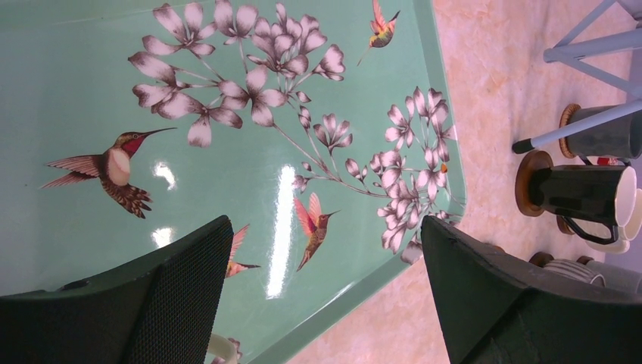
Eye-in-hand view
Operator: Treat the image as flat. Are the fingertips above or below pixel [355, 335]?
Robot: above
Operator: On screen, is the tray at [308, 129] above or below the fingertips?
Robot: above
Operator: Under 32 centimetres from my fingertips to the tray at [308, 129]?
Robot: yes
